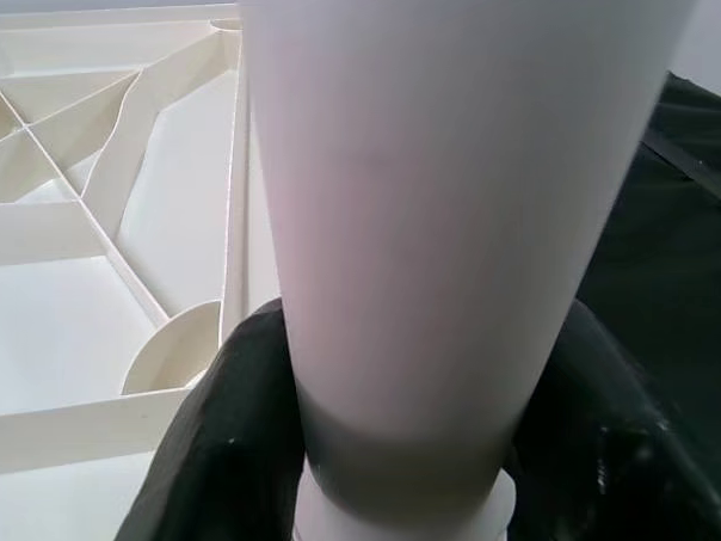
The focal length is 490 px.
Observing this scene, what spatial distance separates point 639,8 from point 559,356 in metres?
0.039

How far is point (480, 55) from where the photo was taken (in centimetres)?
4.2

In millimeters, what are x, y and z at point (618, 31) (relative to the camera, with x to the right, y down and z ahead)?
(23, -21, 42)

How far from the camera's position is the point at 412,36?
0.041 m

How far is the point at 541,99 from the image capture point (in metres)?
0.044

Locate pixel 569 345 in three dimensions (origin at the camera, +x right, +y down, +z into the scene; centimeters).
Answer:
(2.7, 1.0, 6.2)

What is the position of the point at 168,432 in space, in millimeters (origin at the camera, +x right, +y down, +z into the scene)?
(-24, 20, 60)

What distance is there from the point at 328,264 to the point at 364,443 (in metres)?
0.025

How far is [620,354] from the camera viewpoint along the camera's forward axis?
0.061 meters

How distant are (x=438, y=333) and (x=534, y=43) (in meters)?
0.029

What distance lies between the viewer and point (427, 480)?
0.065 m

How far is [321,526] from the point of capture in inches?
3.18

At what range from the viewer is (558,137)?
0.047 metres

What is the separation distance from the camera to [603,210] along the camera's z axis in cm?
5.4

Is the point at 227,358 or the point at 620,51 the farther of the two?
the point at 227,358

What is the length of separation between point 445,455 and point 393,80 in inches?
1.77

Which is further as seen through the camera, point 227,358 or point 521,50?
point 227,358

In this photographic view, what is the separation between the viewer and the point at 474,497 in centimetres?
7.2

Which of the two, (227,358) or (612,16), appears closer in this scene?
(612,16)

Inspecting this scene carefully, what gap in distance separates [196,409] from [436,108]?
4.4cm

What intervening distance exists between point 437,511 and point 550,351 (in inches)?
1.18
